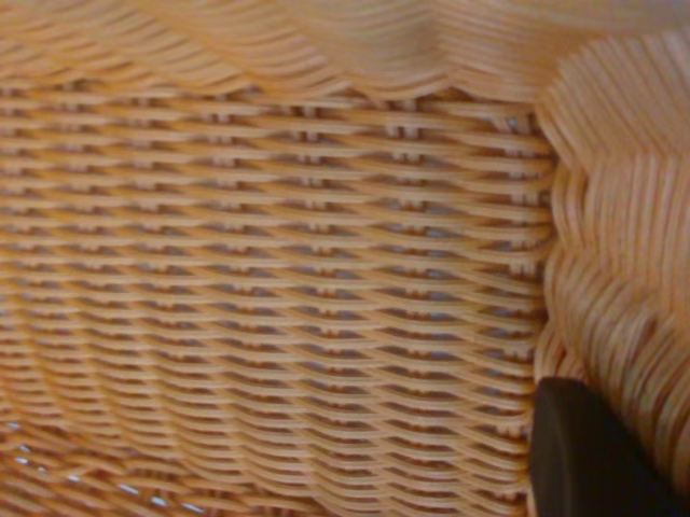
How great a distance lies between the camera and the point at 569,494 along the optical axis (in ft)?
0.285

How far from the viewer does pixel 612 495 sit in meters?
0.086

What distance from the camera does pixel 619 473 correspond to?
92 mm

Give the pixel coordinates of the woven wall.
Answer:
[280, 269]

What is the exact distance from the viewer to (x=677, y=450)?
0.310 ft

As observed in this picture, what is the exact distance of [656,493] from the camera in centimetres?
8.6

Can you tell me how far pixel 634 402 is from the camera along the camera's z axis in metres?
0.102

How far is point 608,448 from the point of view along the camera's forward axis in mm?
98

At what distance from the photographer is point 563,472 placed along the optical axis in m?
0.093
